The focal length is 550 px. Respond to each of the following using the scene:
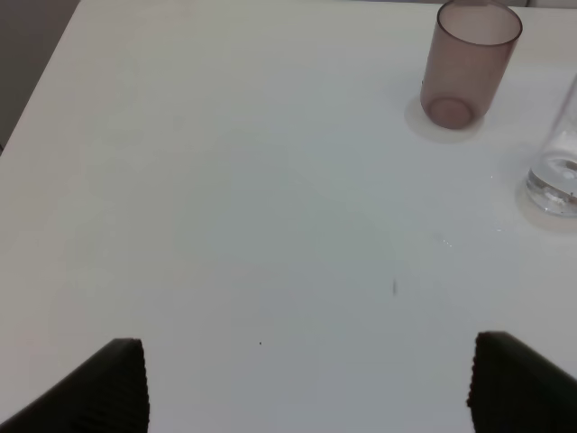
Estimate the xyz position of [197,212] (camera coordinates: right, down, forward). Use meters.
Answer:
(-0.067, -0.001, 0.410)

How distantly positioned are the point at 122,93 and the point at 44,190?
12.5cm

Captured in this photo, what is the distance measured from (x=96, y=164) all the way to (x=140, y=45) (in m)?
0.167

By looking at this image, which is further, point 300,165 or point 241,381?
point 300,165

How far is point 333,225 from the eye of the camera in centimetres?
40.2

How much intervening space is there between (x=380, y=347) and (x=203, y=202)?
6.69 inches

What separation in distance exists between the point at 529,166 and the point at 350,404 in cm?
25.0

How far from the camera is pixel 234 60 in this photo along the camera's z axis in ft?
1.750

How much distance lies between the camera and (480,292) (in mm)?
366

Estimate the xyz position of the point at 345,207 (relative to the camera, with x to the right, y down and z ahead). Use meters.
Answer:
(0.044, -0.004, 0.414)

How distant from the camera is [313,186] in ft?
1.404

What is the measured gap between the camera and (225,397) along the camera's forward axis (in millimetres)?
320

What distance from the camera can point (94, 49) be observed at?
546 mm

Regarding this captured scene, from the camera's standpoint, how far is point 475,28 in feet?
1.486

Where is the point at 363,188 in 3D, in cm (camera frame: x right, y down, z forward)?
(5.9, -2.0, 42.7)

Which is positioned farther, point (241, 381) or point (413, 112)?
point (413, 112)

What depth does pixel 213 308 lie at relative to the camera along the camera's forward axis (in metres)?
0.357

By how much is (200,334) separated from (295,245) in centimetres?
9.2

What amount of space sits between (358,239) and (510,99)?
21.8cm

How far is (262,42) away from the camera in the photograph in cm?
55.4
